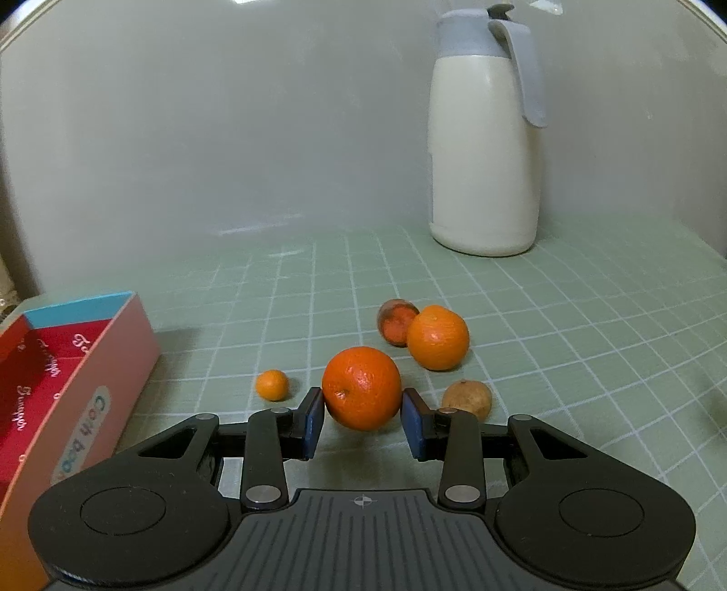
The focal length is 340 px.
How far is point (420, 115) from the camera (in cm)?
37.4
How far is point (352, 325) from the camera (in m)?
0.259
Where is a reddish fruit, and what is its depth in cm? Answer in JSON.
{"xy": [394, 319], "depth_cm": 21.9}
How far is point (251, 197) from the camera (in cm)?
41.6
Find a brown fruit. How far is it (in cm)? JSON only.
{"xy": [467, 399], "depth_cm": 15.9}
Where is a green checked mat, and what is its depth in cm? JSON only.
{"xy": [568, 345], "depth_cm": 21.3}
